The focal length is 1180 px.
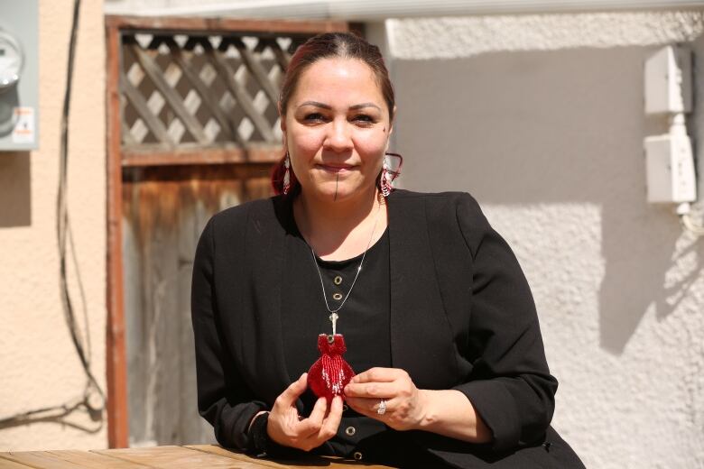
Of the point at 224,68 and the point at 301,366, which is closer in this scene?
the point at 301,366

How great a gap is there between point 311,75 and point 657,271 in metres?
2.30

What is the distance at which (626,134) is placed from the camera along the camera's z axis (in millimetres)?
4617

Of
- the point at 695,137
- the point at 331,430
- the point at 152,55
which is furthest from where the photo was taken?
the point at 152,55

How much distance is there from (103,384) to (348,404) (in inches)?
116

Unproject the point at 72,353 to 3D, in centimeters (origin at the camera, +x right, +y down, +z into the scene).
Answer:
(-117, 50, 496)

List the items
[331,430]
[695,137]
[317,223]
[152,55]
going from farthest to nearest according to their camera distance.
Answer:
[152,55] > [695,137] > [317,223] > [331,430]

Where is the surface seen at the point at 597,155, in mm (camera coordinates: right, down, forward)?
(978, -314, 4711)

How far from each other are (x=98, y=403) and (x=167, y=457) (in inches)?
101

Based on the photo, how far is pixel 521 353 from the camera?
2.53 meters

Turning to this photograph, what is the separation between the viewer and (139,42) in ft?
17.0

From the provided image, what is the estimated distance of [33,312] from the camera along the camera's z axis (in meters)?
4.84

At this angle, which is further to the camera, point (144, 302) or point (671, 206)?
point (144, 302)

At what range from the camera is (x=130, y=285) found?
206 inches

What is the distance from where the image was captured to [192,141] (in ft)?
17.6

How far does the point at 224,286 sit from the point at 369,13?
2783 mm

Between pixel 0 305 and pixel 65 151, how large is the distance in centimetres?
69

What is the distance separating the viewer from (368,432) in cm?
254

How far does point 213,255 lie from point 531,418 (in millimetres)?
805

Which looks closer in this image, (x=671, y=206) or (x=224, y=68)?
(x=671, y=206)

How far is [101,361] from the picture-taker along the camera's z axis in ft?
16.6

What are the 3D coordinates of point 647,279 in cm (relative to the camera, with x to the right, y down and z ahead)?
(113, 17, 452)

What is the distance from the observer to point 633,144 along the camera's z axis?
15.1 feet
